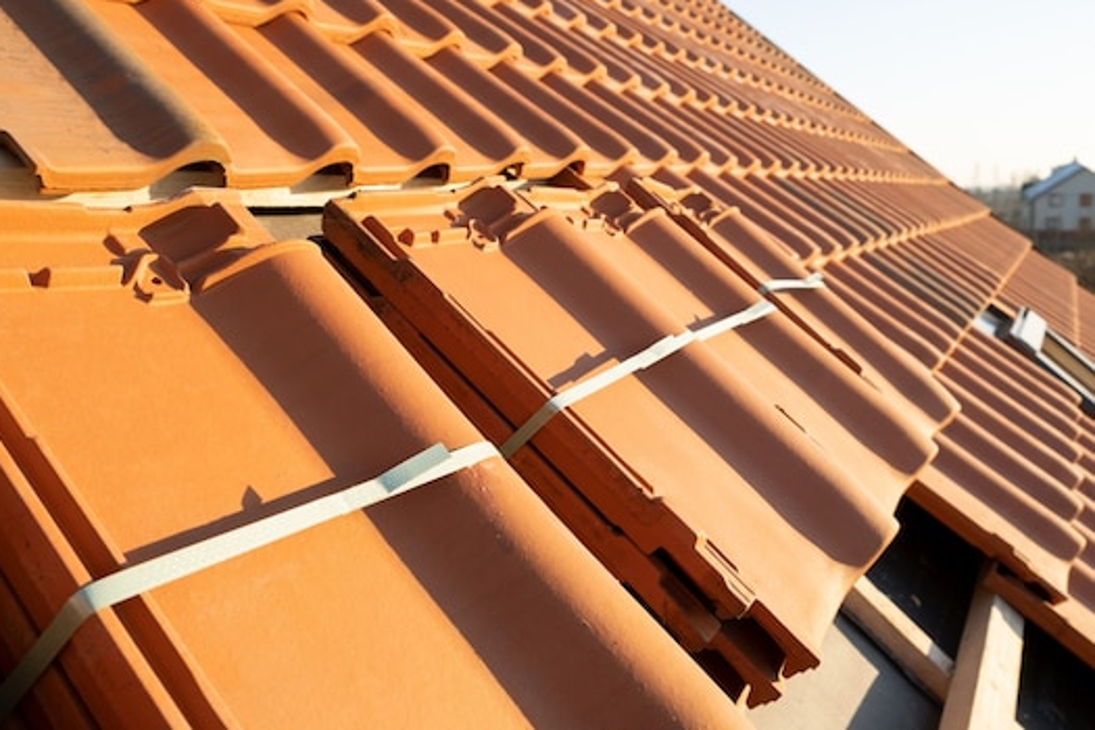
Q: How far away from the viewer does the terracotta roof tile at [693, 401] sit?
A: roughly 97.9 cm
